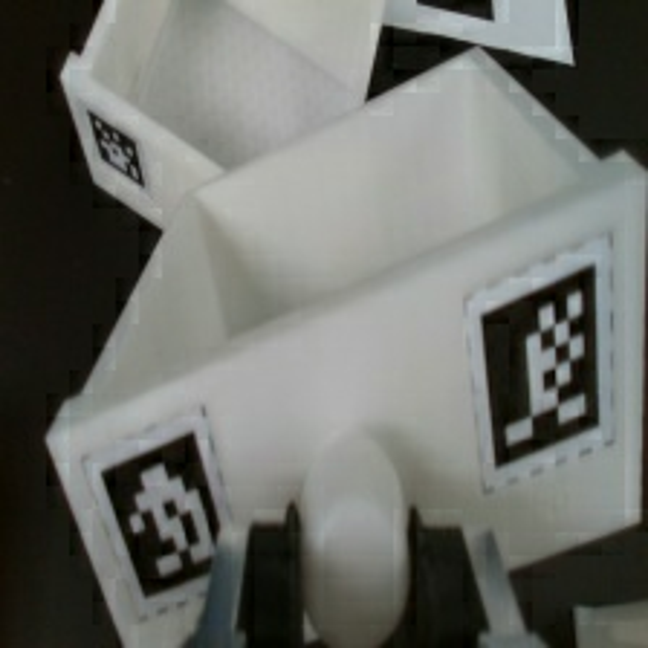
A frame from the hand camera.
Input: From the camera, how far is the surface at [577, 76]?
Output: 27.4 cm
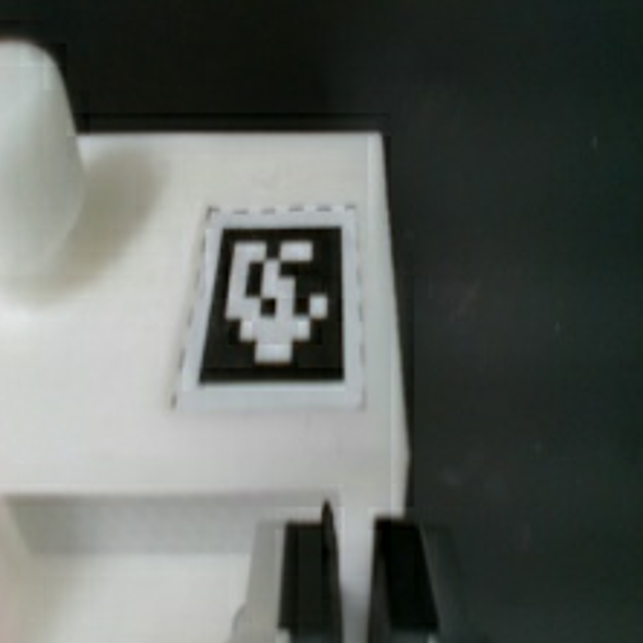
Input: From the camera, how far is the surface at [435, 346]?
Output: 13.9 cm
